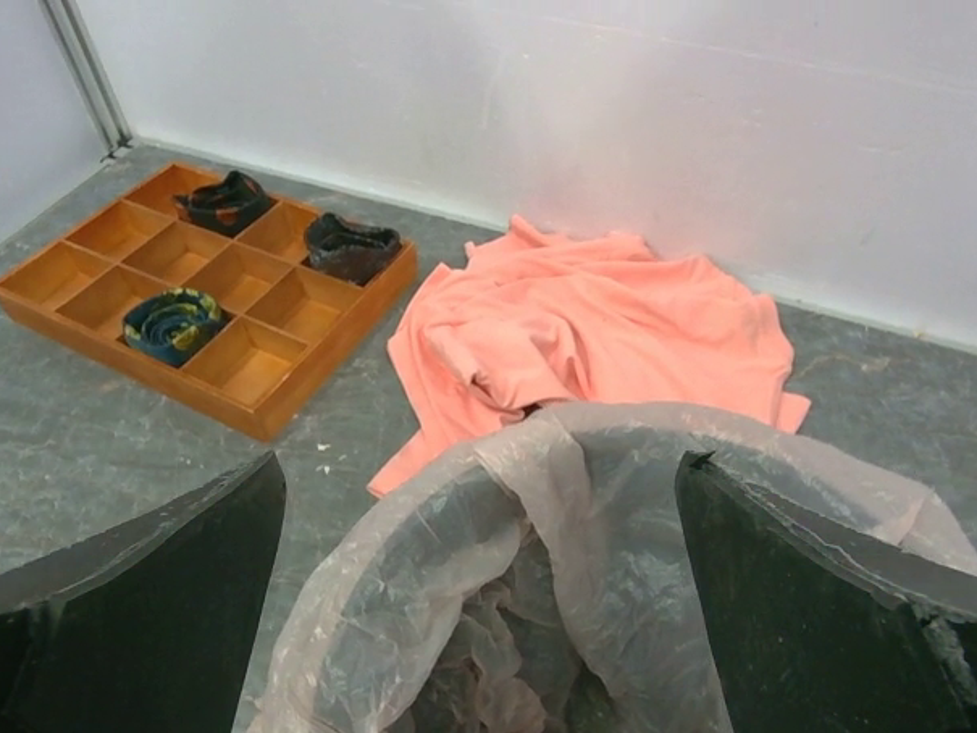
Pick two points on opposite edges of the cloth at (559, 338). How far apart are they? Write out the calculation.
Actual size ≈ 38.0 cm
Opposite edges: (392, 364), (773, 306)
Apparent size = √((773 - 392)² + (364 - 306)²) = 385 px
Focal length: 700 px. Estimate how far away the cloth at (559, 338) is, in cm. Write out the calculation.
Distance = focal length × actual size / apparent size = 700 × 38.0 / 385 = 69.1 cm
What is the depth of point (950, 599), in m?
0.072
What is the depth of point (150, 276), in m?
0.703
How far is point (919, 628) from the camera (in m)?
0.066
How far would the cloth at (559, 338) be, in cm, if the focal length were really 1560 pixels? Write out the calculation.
Distance = focal length × actual size / apparent size = 1560 × 38.0 / 385 = 154.0 cm
